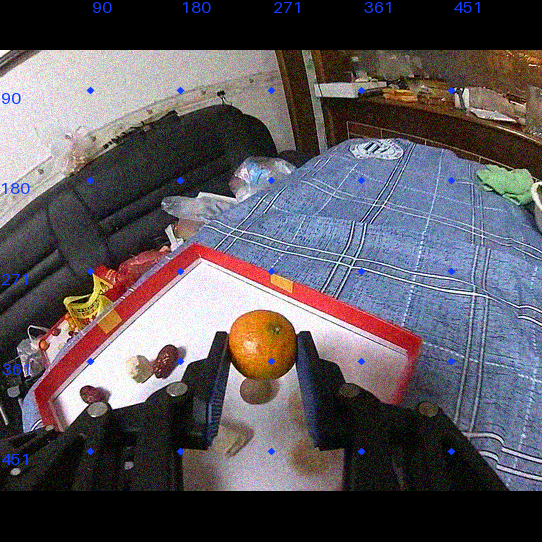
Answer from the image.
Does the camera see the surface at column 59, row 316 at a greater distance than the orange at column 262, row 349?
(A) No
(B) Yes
B
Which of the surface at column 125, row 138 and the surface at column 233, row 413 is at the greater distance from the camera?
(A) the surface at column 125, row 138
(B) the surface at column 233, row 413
A
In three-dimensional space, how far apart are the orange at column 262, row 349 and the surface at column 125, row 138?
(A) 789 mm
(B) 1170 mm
B
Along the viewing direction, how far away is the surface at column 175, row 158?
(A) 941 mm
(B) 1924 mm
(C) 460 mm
A
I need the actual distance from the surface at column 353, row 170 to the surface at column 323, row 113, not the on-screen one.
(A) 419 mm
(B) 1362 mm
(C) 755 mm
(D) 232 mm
C
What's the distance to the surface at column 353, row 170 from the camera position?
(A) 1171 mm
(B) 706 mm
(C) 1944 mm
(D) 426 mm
D
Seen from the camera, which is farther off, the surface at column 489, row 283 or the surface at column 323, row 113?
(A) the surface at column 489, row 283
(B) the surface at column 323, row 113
B
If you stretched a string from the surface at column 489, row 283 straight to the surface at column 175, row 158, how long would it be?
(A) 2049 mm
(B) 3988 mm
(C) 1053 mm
C
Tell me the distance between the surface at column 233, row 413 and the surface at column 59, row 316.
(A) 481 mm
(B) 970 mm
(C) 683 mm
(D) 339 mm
B
